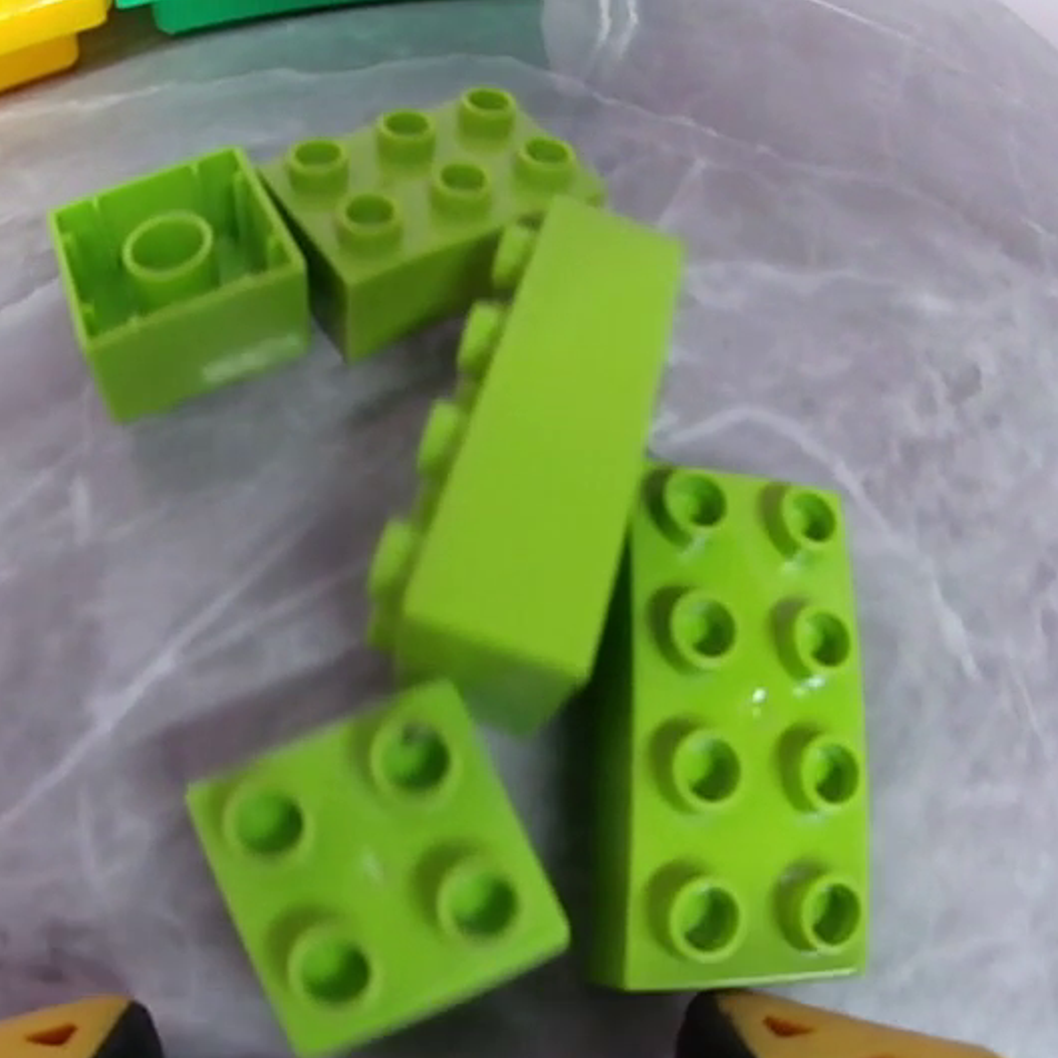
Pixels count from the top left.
**Measured from the green brick at 183,266, is the light green lego at 384,884 up or down in the camera frame?**
down

**Moving the green brick at 183,266 toward the light green lego at 384,884: is that a move to the left or to the right in this view?**
right

**Is the light green lego at 384,884 narrow enough to fit in a gripper that opens to 0.69 in?**
no

